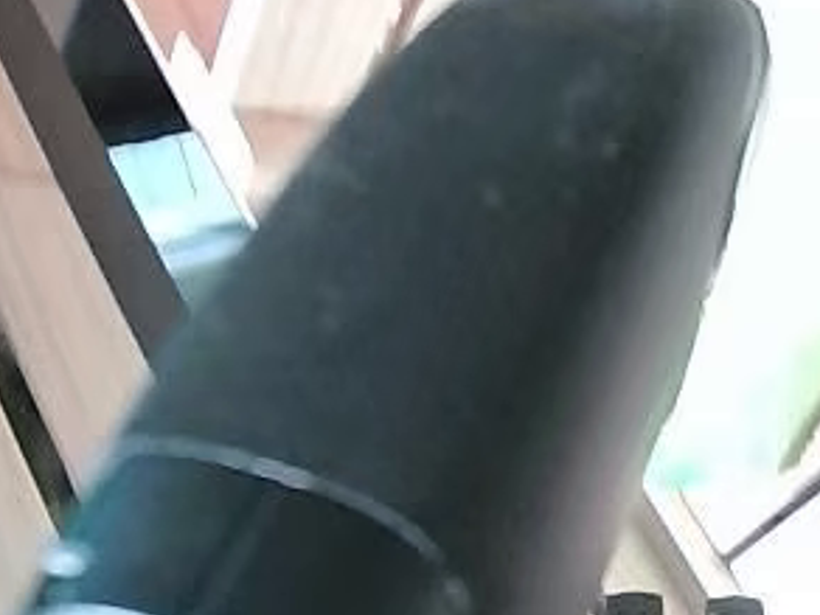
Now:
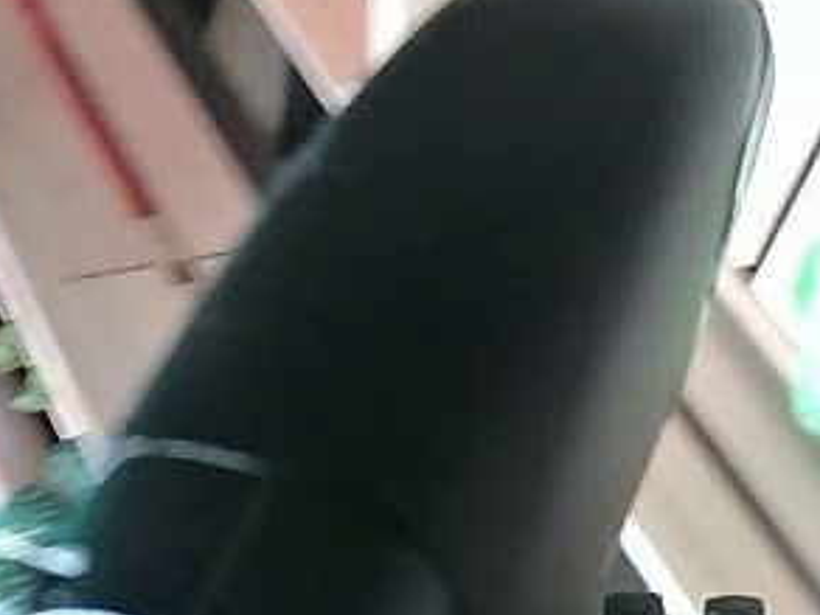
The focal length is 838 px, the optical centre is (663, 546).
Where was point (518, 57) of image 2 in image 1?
on the gripper
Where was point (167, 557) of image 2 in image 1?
on the gripper
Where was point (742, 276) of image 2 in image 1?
hidden
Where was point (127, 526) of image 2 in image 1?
on the gripper
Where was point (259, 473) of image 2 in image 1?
on the gripper
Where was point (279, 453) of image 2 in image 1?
on the gripper
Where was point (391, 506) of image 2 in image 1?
on the gripper
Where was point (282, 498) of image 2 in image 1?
on the gripper
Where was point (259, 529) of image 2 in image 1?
on the gripper
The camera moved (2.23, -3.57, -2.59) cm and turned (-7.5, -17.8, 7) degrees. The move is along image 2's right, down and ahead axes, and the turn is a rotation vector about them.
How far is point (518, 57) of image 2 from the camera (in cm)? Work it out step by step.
In image 1: it moves with the camera, so can't triangulate
Depth ≈ 7.4 cm
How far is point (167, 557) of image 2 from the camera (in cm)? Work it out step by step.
In image 1: it moves with the camera, so can't triangulate
Depth ≈ 5.2 cm
